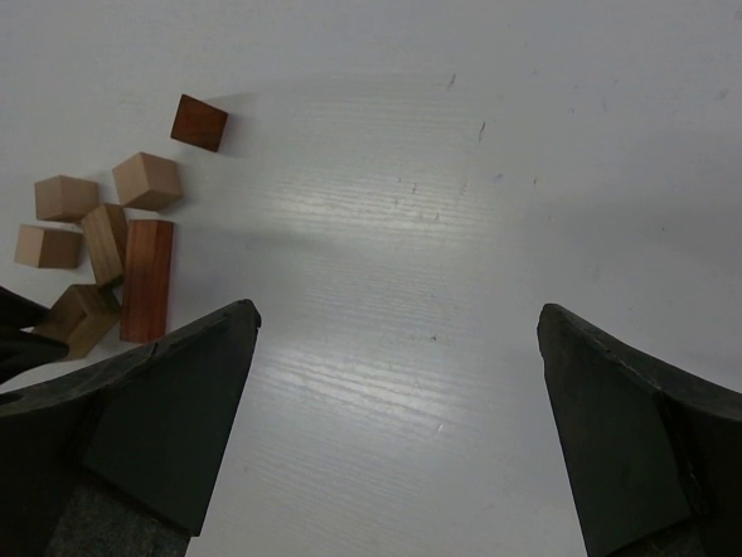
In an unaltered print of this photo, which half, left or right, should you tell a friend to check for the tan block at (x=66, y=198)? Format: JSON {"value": "left"}
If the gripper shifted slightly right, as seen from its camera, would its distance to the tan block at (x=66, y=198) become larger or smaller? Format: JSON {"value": "larger"}
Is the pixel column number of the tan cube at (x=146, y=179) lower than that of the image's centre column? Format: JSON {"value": "yes"}
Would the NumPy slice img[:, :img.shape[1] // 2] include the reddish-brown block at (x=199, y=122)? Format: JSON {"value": "yes"}
